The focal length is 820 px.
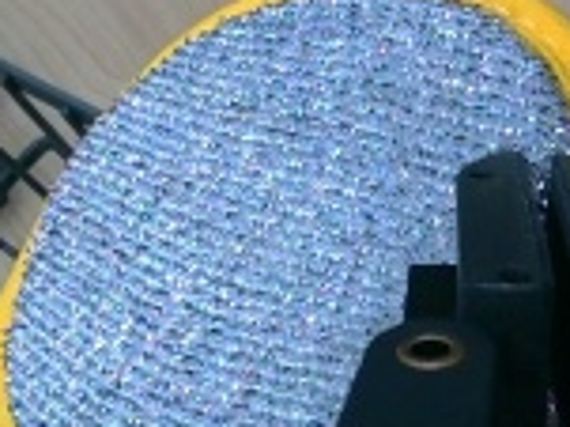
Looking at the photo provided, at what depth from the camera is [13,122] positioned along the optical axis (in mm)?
388

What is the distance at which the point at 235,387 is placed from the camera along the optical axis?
0.127 m

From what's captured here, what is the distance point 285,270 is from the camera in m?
0.135

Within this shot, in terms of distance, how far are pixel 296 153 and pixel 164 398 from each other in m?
0.046

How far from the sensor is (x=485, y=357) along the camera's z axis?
69 millimetres

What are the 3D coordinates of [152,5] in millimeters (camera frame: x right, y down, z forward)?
(-58, -97, 401)

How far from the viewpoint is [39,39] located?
0.413 meters

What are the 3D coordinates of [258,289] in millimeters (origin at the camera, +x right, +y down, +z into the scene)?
(-3, 12, 136)

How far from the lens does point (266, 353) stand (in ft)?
0.418

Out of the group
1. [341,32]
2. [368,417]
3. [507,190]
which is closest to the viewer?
[368,417]

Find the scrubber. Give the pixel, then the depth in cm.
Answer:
[296,255], 13.5 cm

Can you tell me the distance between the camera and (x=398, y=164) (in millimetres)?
132

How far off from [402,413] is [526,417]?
1.9 centimetres

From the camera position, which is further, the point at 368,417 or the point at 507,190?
the point at 507,190

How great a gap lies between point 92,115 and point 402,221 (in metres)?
0.114

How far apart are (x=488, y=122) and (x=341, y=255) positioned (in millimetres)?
31

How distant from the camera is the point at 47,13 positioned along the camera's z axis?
16.65 inches

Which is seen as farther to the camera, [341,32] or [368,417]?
[341,32]
